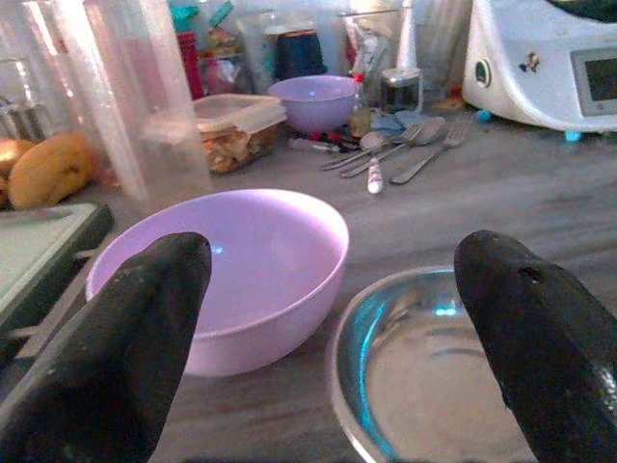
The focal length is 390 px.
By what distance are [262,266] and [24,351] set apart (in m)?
0.15

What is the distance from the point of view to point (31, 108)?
555 millimetres

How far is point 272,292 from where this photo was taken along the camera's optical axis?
0.834 ft

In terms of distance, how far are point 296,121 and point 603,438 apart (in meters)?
0.52

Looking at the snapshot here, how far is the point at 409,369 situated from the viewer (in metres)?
0.20

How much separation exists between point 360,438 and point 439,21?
2.179 feet

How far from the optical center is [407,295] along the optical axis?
22.7cm

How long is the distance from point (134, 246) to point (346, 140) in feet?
1.13

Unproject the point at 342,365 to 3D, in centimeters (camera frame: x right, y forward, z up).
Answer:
(1.5, 18.7, -6.4)

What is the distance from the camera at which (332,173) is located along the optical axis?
448 mm

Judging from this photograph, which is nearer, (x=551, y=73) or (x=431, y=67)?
(x=551, y=73)

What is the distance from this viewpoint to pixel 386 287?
0.23 metres

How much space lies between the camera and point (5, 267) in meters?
0.31

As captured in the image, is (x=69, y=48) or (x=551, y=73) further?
(x=551, y=73)

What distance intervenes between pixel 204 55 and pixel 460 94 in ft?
1.41

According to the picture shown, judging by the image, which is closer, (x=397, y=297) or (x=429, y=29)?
(x=397, y=297)

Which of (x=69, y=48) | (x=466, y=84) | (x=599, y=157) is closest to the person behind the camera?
(x=69, y=48)

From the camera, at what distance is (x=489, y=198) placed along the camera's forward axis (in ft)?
1.20

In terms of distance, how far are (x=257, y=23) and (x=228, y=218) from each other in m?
0.48

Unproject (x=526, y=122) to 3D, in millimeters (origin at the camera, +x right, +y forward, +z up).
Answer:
(264, 478, 134)

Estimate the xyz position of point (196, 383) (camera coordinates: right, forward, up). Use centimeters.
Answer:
(-6.3, 21.5, -8.3)

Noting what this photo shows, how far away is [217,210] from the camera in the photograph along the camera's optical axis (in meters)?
0.28

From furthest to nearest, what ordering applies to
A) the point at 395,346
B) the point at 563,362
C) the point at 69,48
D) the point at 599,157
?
the point at 599,157 → the point at 69,48 → the point at 395,346 → the point at 563,362
